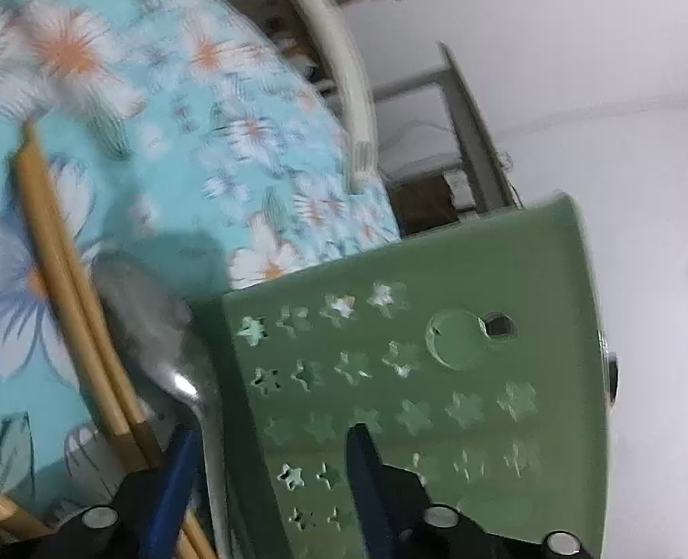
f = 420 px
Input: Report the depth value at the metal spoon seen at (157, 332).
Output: ~4.6 inches.
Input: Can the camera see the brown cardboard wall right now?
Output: No.
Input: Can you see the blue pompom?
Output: No.
